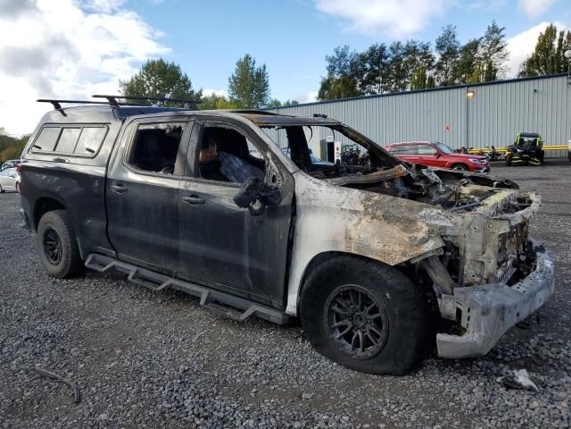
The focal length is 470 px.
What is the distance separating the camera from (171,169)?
418cm

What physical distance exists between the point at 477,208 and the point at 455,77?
195 ft

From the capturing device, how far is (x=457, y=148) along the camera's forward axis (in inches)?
1098

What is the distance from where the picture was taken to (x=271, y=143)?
356 cm

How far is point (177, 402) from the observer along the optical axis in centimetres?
284

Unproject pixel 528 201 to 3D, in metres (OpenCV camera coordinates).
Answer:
(2.04, -0.11, 3.92)

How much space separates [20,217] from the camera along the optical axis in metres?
10.9

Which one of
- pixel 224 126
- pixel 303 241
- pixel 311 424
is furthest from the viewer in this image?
pixel 224 126

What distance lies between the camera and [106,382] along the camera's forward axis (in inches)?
122

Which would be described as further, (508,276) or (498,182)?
(498,182)

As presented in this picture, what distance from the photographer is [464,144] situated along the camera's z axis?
2791 cm

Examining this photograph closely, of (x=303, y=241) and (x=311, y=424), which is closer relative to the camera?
(x=311, y=424)

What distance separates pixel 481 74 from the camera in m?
44.7

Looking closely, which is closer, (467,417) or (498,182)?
(467,417)

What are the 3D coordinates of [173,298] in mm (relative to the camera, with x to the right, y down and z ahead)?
(-1137, 847, 4730)

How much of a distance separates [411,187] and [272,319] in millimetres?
1864

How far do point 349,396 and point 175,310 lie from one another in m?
2.10

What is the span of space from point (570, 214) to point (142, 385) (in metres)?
8.49

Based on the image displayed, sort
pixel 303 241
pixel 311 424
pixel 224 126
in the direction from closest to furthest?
pixel 311 424 → pixel 303 241 → pixel 224 126

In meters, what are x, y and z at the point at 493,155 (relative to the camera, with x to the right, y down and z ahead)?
(11.36, -3.19, 25.39)

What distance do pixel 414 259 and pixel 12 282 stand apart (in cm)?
477

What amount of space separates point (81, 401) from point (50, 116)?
3852 mm

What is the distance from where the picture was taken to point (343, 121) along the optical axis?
31.7 metres
